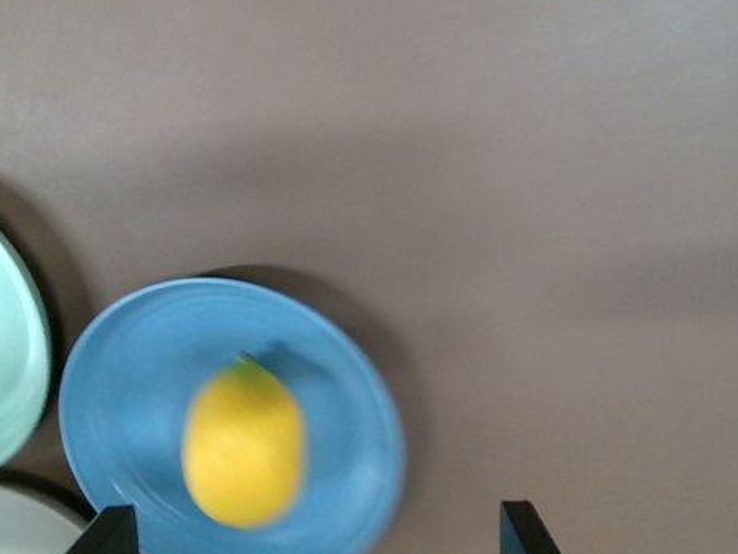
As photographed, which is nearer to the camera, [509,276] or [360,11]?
[360,11]

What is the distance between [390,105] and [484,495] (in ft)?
0.743

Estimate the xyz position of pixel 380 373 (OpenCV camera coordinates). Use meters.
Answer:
(0.007, 0.054, 0.347)

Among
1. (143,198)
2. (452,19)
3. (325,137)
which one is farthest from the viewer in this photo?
(143,198)

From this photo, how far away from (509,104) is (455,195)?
50 mm

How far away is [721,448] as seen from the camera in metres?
0.329

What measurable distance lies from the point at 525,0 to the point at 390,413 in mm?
218

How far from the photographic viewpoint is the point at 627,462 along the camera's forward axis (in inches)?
13.37

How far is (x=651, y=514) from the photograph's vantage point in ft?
1.136

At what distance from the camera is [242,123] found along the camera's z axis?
1.047 feet

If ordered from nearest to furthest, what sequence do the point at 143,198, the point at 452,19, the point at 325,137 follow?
the point at 452,19
the point at 325,137
the point at 143,198

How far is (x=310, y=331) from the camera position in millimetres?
333

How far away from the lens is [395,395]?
0.350m

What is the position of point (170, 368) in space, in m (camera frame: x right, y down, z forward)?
(-0.116, 0.054, 0.359)

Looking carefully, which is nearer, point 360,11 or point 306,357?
point 360,11

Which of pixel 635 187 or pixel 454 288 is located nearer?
pixel 635 187

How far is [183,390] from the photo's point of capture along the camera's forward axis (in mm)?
362

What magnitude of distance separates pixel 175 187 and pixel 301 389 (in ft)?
0.431

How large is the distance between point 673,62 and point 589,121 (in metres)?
0.044

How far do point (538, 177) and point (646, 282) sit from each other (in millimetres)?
77

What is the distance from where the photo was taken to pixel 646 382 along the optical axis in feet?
1.068

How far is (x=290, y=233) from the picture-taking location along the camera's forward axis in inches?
13.06

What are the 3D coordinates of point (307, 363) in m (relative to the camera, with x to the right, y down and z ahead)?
(-0.034, 0.048, 0.342)
